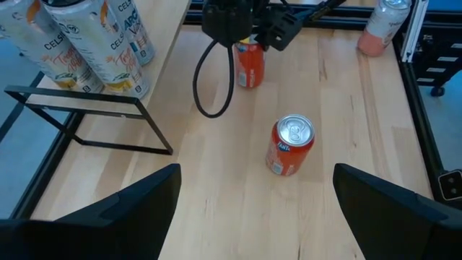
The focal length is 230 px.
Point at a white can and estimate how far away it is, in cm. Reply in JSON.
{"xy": [84, 17], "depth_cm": 22.8}
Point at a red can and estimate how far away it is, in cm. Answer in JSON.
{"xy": [249, 53], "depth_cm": 45.0}
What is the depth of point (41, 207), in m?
0.426
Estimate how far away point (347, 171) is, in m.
0.094
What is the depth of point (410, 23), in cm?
55.1
